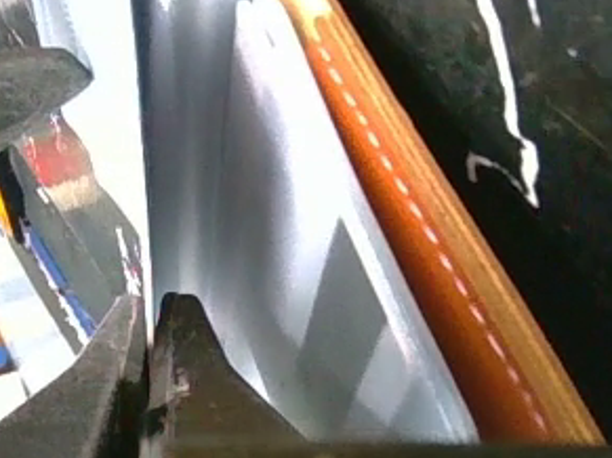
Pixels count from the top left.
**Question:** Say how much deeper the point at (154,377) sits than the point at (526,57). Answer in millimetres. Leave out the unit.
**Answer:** 21

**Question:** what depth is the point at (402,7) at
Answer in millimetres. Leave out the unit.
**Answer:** 98

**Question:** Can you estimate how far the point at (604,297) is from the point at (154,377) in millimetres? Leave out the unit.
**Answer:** 50

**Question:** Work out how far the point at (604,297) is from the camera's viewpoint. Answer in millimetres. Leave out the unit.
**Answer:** 90

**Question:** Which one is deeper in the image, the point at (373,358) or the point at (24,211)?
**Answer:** point at (24,211)

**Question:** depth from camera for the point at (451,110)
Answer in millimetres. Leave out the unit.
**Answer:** 98

